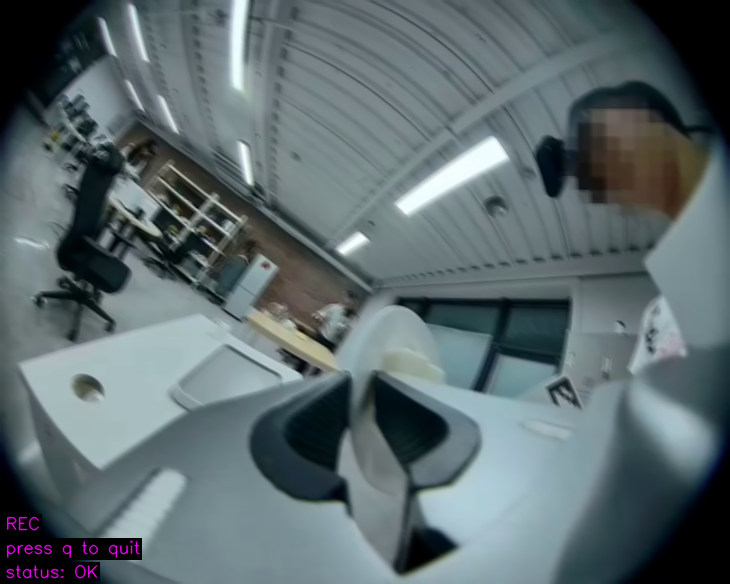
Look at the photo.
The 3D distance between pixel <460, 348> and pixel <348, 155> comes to 306 centimetres.
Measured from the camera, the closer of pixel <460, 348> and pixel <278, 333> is pixel <278, 333>.
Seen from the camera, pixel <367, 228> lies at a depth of 296 centimetres.
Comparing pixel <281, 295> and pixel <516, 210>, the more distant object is pixel <281, 295>.
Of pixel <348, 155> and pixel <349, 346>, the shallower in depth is pixel <348, 155>.
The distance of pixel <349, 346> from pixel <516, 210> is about 405 centimetres.
